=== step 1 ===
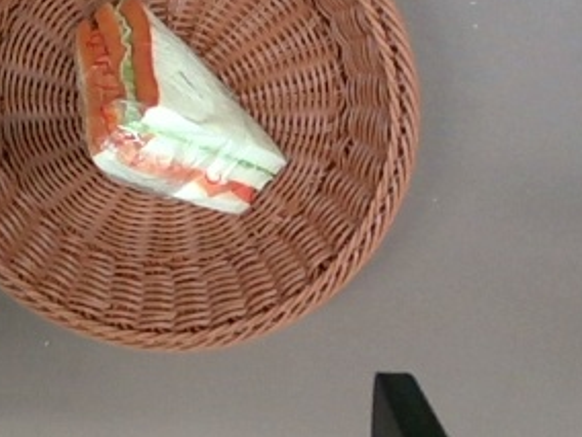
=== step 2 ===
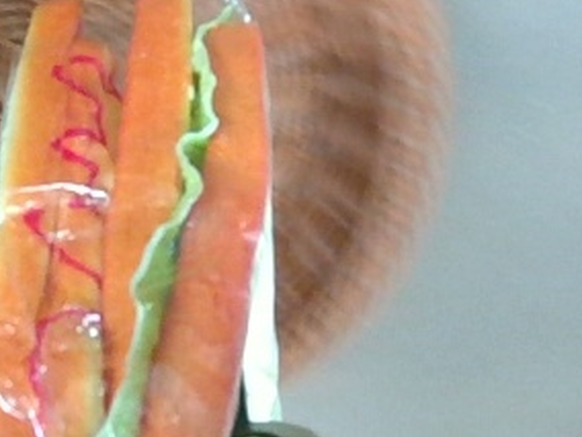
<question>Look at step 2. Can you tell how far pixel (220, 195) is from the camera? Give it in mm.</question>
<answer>129 millimetres</answer>
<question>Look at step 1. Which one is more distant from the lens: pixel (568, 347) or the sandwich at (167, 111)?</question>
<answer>pixel (568, 347)</answer>
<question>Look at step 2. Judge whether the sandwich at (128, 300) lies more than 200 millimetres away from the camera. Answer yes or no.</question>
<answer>no</answer>
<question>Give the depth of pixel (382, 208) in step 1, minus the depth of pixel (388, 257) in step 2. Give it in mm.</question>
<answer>179 millimetres</answer>
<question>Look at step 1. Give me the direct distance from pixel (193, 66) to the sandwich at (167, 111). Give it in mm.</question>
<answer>65 millimetres</answer>
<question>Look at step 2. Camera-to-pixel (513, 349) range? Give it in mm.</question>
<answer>391 millimetres</answer>
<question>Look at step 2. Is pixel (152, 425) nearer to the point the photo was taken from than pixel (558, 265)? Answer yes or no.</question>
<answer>yes</answer>
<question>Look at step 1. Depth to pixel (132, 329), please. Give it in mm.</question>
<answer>509 millimetres</answer>
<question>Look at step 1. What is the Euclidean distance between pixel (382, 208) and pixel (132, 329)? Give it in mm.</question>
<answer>175 millimetres</answer>
